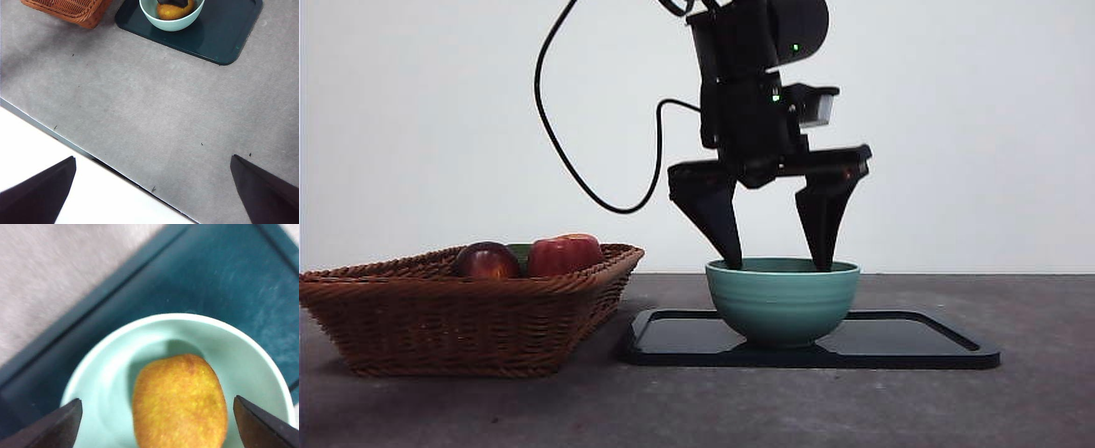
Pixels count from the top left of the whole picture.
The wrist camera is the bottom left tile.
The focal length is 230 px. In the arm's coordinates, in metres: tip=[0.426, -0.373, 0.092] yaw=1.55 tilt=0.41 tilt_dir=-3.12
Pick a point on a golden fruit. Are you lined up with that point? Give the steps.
Golden fruit: at (180, 411)
Going straight down, the gripper lands at: (161, 401)
Gap right in the picture ≈ 0.011 m
Gap up in the picture ≈ -0.006 m
Picture right, in the arm's axes = (cos(yaw), sin(yaw)) = (cos(1.55), sin(1.55)) = (0.021, 1.000)
Picture up, in the arm's axes = (-sin(yaw), cos(yaw)) = (-1.000, 0.021)
Move = gap right × picture right + gap up × picture up = 0.011 × (0.021, 1.000) + (-0.006) × (-1.000, 0.021) = (0.006, 0.011) m
Target = tip + move = (0.426, -0.373) + (0.006, 0.011) = (0.432, -0.362) m
Length of the move = √(0.006² + 0.011²) = 0.013 m
Lined up (within 0.02 m)? 0.013 < 0.02, so yes
